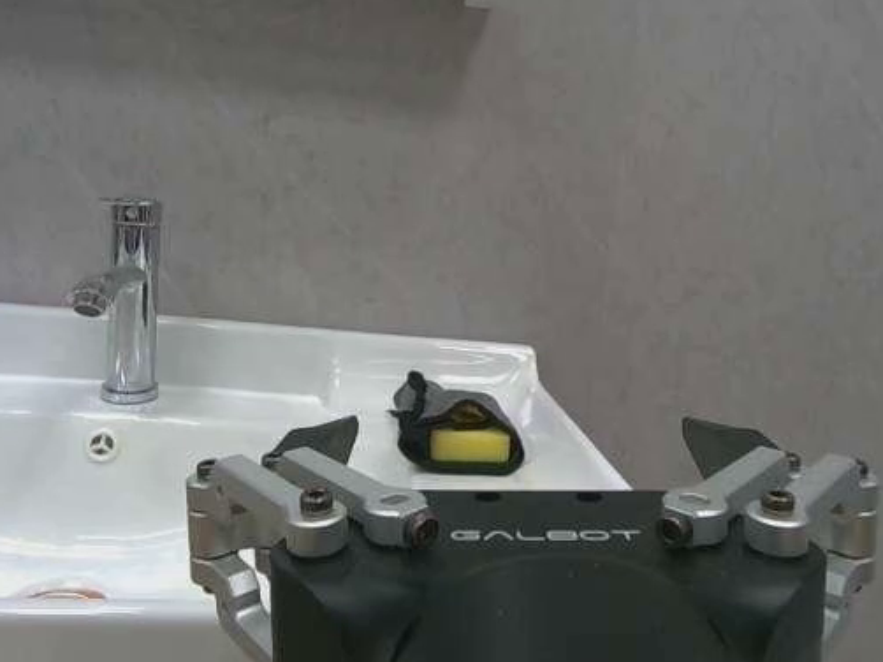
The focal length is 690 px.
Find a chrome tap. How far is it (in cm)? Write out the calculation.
Location: (129, 300)
Edges: (113, 402), (116, 199)
Apparent span = sqrt((116 - 113)^2 + (402 - 199)^2) = 203 px
Real span ≈ 19.1 cm
Distance from the camera = focal length * real span / apparent span = 690 * 19.1 / 203 = 64.9 cm
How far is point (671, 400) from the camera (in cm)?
82.8
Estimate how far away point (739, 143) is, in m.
0.79
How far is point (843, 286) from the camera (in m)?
0.83
